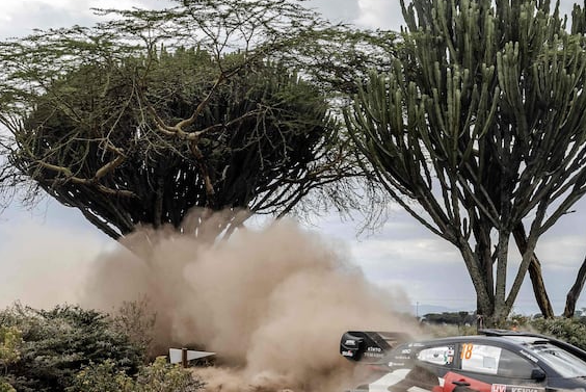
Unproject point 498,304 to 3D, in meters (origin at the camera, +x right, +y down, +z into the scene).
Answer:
(4.93, 2.60, 22.94)

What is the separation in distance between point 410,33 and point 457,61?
211 centimetres

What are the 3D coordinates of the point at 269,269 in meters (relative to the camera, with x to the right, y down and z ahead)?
(-0.49, 1.55, 20.22)

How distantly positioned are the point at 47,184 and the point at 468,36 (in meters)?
13.5

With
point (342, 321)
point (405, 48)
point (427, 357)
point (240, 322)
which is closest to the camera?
point (427, 357)

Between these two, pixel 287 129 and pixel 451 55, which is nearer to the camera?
pixel 451 55

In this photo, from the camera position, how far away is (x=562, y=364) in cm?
1106

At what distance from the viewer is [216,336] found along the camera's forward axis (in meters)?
20.9

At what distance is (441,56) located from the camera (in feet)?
73.9

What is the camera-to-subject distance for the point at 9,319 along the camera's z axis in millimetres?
16252

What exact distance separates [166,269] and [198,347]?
160 inches

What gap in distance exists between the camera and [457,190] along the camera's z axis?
885 inches

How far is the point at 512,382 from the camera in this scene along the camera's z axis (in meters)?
10.8

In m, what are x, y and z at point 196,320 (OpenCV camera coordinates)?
(-2.19, 2.84, 22.00)

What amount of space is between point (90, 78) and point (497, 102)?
10568 millimetres

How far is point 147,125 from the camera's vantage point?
2383cm

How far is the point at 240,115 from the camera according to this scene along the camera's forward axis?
2728cm

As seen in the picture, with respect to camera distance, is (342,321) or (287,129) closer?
(342,321)

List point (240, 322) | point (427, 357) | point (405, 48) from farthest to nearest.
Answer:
1. point (405, 48)
2. point (240, 322)
3. point (427, 357)

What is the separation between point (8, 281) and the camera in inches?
1343

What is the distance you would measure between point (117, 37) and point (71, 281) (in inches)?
422

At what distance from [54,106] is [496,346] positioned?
17.9 metres

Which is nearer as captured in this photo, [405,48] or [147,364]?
[147,364]
